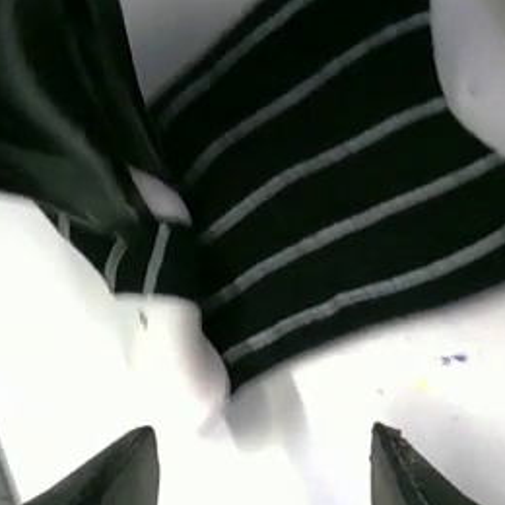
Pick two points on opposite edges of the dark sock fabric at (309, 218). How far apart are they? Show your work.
Real span ≈ 8.1 cm
Opposite edges: (229, 33), (357, 330)
Span in the image = √((357 − 229)² + (330 − 33)²) = 323 px
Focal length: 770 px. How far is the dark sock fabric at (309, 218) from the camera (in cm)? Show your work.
Depth = focal length × real span ÷ span in the image = 770 × 8.1 ÷ 323 = 19.3 cm
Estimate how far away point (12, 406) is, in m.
0.27
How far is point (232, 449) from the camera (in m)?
0.23
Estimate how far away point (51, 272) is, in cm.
24.7
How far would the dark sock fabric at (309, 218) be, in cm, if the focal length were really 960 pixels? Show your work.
Depth = focal length × real span ÷ span in the image = 960 × 8.1 ÷ 323 = 24.1 cm
